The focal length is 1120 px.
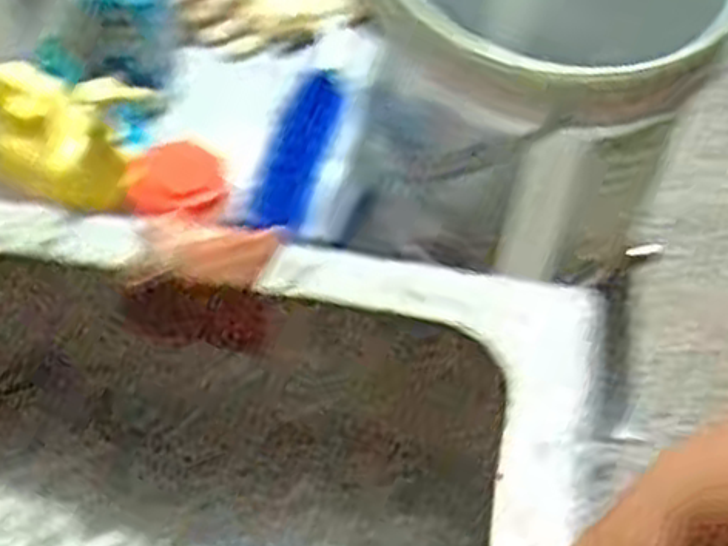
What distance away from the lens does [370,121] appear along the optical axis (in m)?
1.138

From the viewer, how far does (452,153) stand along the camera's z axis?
3.038 feet

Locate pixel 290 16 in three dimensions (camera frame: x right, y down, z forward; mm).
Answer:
(-86, -297, 1301)

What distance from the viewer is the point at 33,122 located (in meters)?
0.880

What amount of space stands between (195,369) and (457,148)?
0.907 ft

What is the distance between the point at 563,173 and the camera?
0.944m

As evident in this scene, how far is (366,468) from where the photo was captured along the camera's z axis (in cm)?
92.1

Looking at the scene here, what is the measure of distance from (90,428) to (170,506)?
0.097 meters

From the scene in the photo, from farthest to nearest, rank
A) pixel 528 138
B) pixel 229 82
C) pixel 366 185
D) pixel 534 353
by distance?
pixel 229 82, pixel 366 185, pixel 528 138, pixel 534 353

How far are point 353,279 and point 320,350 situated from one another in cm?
6.9

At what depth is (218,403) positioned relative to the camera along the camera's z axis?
903 millimetres

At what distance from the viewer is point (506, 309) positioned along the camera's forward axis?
0.821m

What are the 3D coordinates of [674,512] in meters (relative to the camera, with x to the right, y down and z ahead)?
(0.106, 0.082, 0.395)

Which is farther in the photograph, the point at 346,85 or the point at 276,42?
the point at 276,42

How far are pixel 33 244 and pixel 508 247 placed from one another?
0.441 m

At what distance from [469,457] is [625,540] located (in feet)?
1.633

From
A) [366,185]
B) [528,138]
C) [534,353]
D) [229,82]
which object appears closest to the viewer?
[534,353]

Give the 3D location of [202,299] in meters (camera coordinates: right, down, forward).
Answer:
(-0.124, 0.021, 0.851)

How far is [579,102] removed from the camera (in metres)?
0.844

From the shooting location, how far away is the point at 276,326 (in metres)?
0.857

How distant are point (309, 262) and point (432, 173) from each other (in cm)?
16.7

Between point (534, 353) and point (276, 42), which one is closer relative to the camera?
point (534, 353)

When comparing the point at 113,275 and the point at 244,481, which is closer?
the point at 113,275
